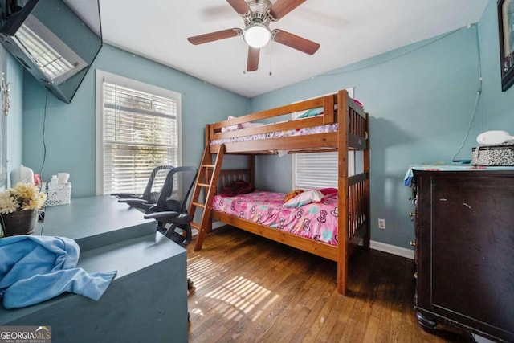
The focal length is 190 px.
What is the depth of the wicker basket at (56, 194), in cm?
172.0
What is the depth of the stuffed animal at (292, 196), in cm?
261.6
